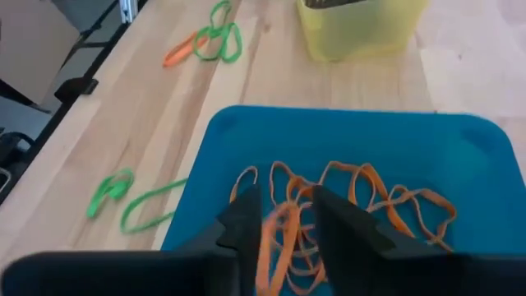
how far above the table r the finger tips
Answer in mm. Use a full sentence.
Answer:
To bring its tips level with the table, the hand must descend 106 mm.
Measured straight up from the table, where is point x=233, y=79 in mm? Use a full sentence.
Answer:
Relative to the table, the height of point x=233, y=79 is 0 mm.
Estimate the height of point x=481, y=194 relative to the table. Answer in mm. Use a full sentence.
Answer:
Point x=481, y=194 is 38 mm above the table.
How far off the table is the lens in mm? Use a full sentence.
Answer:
The lens's height over the table is 207 mm.
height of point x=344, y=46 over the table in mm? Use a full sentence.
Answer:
Relative to the table, the height of point x=344, y=46 is 19 mm.
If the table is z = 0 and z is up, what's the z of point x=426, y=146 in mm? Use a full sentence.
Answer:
Measured up from the table, point x=426, y=146 is at 45 mm.
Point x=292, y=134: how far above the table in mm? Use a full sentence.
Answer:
Measured up from the table, point x=292, y=134 is at 46 mm.
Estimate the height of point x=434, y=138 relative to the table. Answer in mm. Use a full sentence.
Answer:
Point x=434, y=138 is 51 mm above the table.
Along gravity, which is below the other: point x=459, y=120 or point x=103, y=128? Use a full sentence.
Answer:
The one that's lower is point x=103, y=128.
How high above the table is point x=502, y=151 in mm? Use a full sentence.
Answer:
Point x=502, y=151 is 63 mm above the table.
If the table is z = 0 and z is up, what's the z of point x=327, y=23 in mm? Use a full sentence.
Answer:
Measured up from the table, point x=327, y=23 is at 50 mm.
